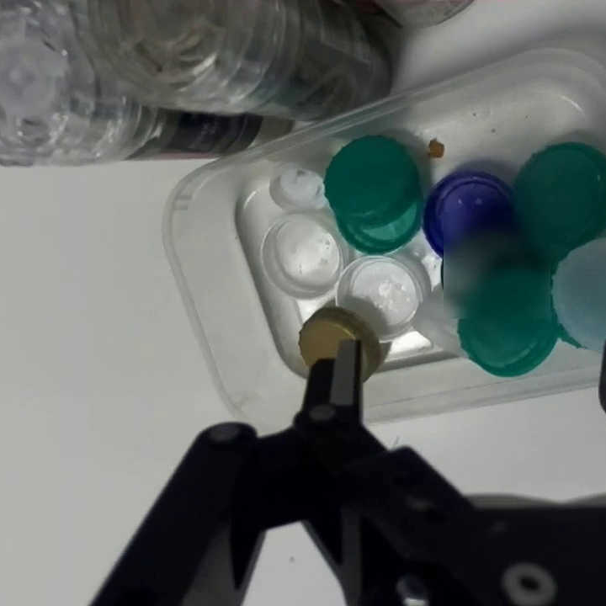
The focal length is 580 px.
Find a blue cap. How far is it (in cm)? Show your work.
Position in the image: (470, 207)
Edge pixels: (423, 224), (510, 187)
Size in pixels = √((510 − 423)² + (224 − 187)²) = 95 px
Physical size ≈ 3.8 cm
Depth = focal length × physical size ÷ size in pixels = 580 × 3.8 ÷ 95 = 23.2 cm
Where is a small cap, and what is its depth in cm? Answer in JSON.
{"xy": [568, 179], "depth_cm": 21.9}
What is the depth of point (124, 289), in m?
0.308
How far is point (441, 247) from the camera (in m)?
0.240
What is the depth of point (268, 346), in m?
0.289
